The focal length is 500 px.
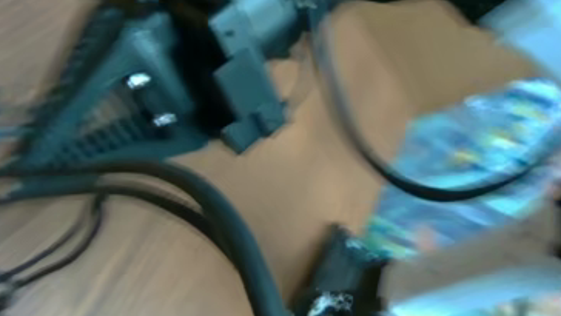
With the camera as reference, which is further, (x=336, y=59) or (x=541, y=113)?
(x=541, y=113)

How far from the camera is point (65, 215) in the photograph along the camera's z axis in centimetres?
46.3

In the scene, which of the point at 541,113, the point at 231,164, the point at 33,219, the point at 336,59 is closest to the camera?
the point at 33,219

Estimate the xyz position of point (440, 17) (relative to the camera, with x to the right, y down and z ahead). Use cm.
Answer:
(28.8, -25.3, 88.6)

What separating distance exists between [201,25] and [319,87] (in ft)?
2.023

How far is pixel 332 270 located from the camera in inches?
25.87

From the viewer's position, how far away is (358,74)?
891 millimetres

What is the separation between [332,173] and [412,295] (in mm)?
337

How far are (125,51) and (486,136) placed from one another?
93.4 cm

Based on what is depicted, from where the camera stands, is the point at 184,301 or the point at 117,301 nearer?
the point at 117,301

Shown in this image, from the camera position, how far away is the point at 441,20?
888mm

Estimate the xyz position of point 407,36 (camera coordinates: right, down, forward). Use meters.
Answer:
(0.241, -0.229, 0.931)

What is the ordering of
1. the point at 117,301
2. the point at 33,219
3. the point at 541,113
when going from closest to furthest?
1. the point at 33,219
2. the point at 117,301
3. the point at 541,113

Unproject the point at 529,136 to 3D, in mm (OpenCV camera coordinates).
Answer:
(492, -43, 959)

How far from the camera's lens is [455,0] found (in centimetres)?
22.3

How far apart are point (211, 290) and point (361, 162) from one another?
36.9cm

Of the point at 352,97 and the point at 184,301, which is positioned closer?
the point at 184,301

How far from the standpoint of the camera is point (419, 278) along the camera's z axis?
440mm

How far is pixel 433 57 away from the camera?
3.064ft

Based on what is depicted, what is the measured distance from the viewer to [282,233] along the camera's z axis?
0.647 metres

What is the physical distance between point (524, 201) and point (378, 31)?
48.7 centimetres

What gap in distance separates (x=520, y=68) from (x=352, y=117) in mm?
327

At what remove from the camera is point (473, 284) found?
0.392 m
